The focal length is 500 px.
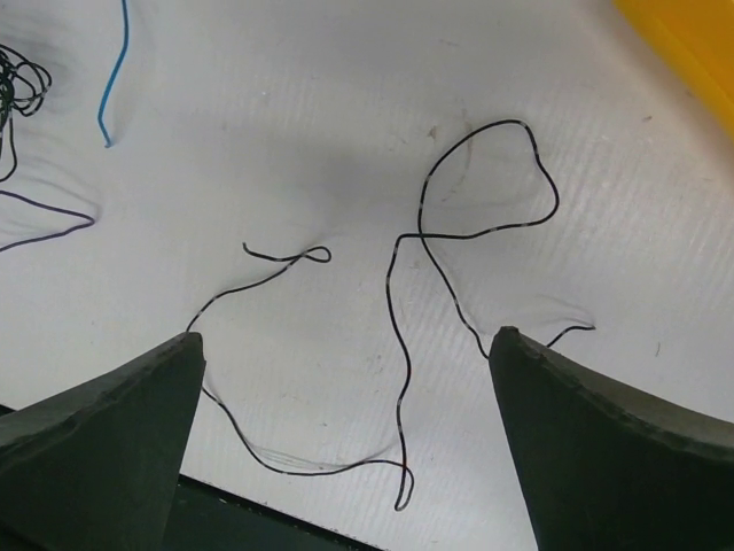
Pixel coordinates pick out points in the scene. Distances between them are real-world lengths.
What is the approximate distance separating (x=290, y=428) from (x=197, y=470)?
0.072 m

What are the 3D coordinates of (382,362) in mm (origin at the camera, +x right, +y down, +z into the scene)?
(7, 44, 257)

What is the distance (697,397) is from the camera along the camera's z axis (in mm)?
236

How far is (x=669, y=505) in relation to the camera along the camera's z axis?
6.8 centimetres

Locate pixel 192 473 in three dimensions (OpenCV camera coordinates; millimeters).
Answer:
(-109, 122, 301)

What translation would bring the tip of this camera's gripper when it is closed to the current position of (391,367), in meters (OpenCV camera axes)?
(0.021, 0.031, 0.108)

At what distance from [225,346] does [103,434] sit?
18.5 centimetres

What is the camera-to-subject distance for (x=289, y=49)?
0.218 metres

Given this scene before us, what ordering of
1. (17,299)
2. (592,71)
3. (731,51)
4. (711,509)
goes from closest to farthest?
(711,509) < (731,51) < (592,71) < (17,299)

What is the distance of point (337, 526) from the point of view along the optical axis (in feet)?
0.965

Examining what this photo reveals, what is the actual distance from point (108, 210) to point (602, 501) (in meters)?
0.258

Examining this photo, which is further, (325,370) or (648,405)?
(325,370)

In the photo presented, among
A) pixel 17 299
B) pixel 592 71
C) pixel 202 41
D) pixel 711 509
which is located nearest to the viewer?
pixel 711 509

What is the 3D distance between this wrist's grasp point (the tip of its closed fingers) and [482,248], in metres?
0.107

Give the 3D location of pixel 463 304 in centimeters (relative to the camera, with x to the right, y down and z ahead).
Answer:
(4.6, 1.4, 24.1)

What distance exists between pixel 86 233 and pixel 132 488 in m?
0.207

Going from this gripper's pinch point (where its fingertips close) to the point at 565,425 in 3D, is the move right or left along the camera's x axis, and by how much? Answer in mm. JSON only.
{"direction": "right", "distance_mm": 48}

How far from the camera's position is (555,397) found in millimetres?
104

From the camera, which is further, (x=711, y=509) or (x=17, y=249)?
(x=17, y=249)

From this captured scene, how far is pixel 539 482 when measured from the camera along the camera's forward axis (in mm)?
114

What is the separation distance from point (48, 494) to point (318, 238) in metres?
0.181

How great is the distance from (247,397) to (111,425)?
0.193 metres

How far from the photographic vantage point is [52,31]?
0.763 ft

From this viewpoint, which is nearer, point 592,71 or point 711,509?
point 711,509

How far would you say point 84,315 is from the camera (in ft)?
0.917

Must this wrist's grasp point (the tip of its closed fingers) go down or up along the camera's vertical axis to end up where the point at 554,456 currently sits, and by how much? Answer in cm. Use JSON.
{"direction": "down", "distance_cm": 2.1}

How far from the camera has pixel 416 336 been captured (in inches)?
9.83
